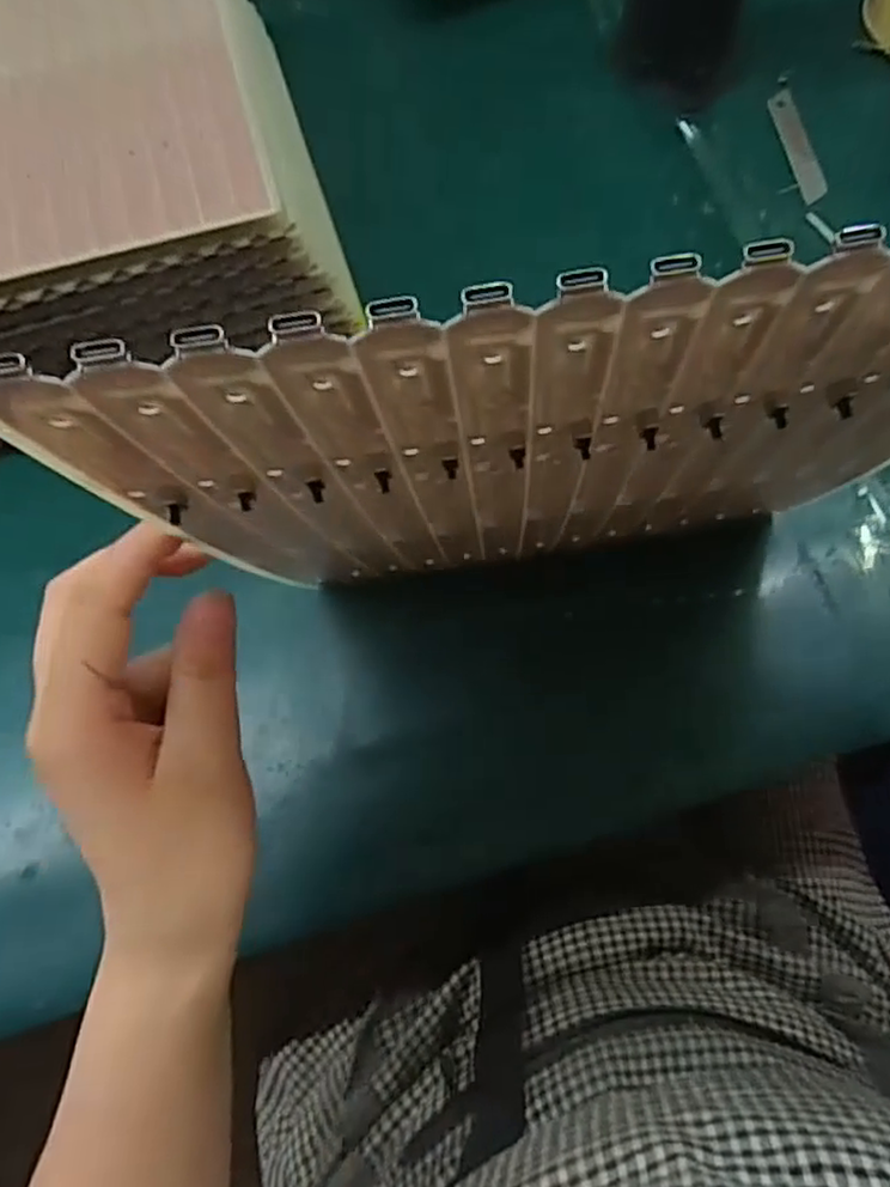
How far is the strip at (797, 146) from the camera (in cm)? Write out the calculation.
Edge pixels: (775, 92), (819, 201)
Real size ≈ 7.7 cm
Size in pixels = √((819 − 775)² + (201 − 92)²) = 118 px
Focal length ≈ 790 px
Depth = focal length × real size ÷ size in pixels = 790 × 7.7 ÷ 118 = 51.6 cm
